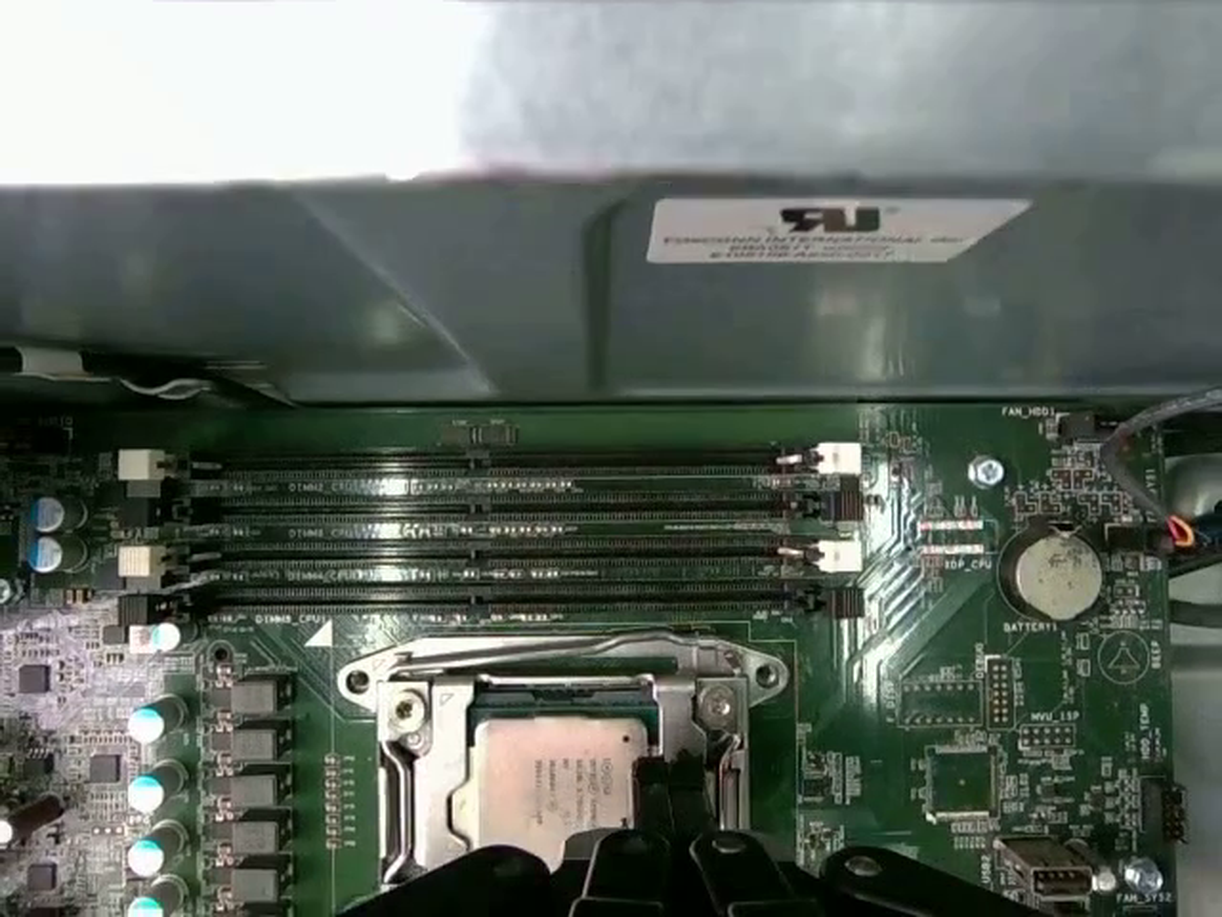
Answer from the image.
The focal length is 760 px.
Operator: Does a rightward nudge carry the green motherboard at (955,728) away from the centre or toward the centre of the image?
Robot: away from the centre
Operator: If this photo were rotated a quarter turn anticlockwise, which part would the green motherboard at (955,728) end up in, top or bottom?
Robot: top
